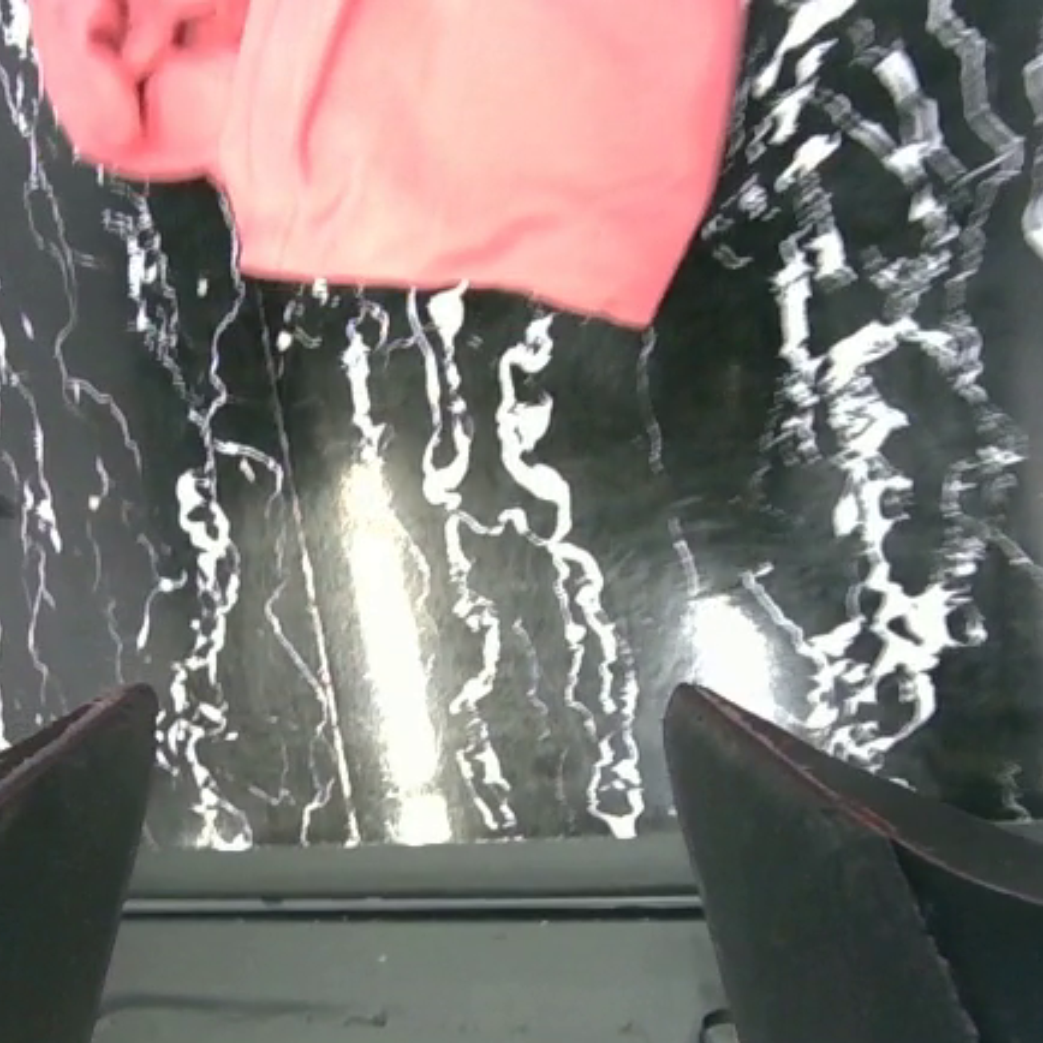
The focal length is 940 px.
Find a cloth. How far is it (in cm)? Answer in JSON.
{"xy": [522, 145], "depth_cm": 37.7}
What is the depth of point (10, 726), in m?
0.537
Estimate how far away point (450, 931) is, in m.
0.483
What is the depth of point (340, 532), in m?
0.457
